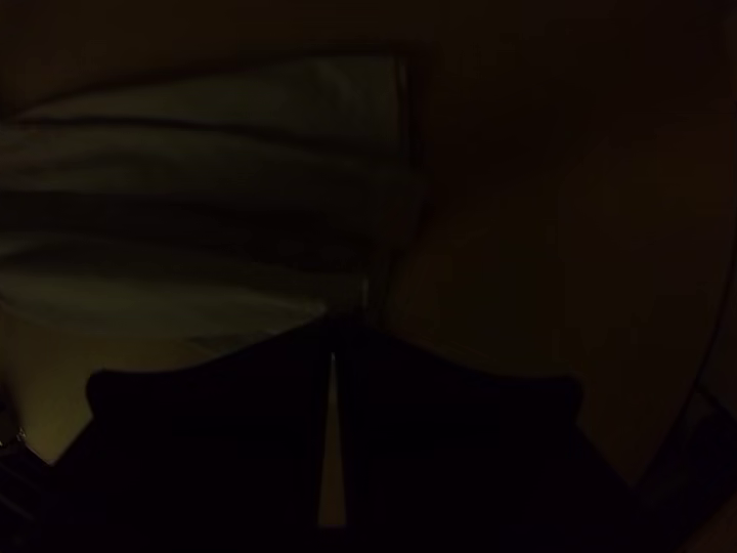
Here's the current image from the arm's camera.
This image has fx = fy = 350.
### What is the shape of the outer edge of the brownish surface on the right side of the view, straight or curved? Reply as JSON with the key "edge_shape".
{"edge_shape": "curved"}

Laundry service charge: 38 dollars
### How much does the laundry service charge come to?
The laundry service charge is 38 dollars.

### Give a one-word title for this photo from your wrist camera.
Dimness

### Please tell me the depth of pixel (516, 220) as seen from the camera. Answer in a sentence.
Seen from the camera, pixel (516, 220) lies at a depth of 0.185 metres.

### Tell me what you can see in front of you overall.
The view is very dark, with a pale, creased piece of fabric lying on a brownish surface at the left. My black gripper fingers reach in from the bottom, with their tips close to the fabric's edge. The rest of the surface to the right looks mostly bare.

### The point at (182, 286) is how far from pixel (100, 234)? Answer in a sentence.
Measured point to point, pixel (100, 234) and the point at (182, 286) are 0.066 metres apart.

